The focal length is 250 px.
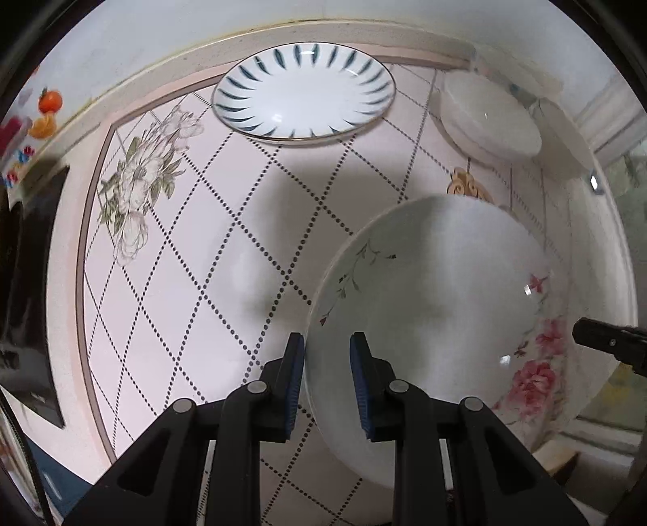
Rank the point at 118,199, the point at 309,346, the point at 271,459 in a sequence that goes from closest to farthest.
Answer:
the point at 309,346 < the point at 271,459 < the point at 118,199

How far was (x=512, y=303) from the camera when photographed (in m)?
0.144

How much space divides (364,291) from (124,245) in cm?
20.6

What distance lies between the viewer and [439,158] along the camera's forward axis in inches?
7.28

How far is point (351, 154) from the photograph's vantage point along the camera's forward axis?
0.182 m

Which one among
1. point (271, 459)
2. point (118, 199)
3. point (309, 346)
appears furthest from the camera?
point (118, 199)

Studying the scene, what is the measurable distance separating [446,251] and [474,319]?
2.05 inches

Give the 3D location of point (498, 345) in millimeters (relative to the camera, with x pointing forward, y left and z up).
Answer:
(142, -124, -51)

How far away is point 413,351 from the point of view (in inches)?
5.49

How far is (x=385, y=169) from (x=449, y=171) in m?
0.060

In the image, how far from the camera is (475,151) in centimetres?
17.4

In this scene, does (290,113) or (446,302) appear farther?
(290,113)

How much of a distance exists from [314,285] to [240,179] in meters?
0.102

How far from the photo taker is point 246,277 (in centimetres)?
16.4

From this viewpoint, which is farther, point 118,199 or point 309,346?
point 118,199

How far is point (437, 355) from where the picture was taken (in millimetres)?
140

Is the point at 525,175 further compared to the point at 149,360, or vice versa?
the point at 525,175

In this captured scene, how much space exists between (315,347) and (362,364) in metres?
0.031

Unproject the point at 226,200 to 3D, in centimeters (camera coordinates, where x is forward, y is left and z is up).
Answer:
(17.3, 7.6, 5.6)

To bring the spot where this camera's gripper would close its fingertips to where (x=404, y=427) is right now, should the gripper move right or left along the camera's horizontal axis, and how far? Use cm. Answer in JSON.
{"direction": "right", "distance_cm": 2.3}

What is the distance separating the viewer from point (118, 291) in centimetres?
15.9

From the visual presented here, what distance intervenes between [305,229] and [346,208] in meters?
0.033

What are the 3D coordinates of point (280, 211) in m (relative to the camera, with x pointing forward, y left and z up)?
(0.172, 0.032, 0.045)

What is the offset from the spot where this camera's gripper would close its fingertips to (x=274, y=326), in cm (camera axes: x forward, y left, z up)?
(2.9, 3.4, 0.0)

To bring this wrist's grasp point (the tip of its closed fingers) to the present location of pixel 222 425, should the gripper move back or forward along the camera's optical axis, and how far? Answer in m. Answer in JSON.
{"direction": "back", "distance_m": 0.075}

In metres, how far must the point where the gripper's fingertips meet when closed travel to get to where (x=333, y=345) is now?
0.013

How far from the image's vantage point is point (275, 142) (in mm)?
181
